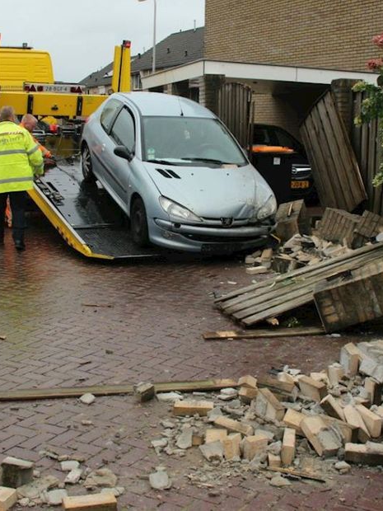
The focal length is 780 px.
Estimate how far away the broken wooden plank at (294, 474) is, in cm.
408.2
